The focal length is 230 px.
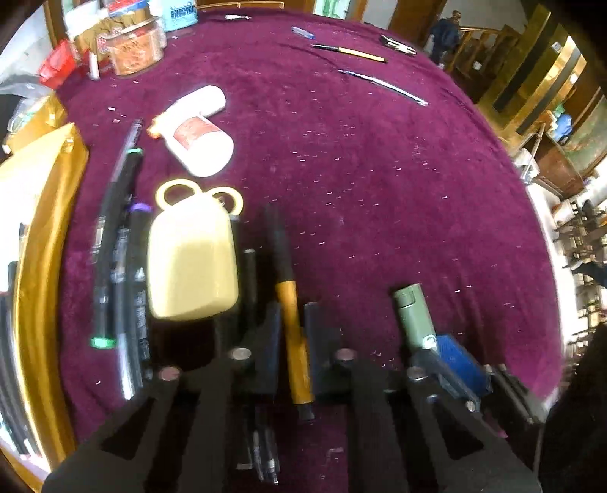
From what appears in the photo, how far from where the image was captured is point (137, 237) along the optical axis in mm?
117

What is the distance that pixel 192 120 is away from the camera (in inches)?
5.33

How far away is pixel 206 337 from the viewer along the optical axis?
117 millimetres

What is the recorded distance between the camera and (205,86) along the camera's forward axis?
0.201m

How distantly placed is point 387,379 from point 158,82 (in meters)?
0.354

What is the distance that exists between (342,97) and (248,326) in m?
0.249

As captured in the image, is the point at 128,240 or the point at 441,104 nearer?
the point at 128,240

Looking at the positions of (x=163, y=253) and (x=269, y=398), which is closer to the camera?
(x=269, y=398)

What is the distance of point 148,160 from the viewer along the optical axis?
6.04 inches

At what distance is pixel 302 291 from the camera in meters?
0.135

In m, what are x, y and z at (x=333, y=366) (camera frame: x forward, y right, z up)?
(0.075, 0.015, -0.042)

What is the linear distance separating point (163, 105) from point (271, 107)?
0.117m

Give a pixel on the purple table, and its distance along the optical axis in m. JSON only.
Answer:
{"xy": [379, 190], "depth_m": 0.172}

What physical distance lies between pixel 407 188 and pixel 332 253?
0.316ft

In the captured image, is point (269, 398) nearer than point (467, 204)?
Yes

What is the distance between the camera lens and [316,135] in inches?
7.35

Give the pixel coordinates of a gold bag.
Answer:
(42,228)

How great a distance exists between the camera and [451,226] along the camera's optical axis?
0.171 metres

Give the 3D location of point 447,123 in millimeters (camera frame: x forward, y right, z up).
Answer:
(245, 225, 181)
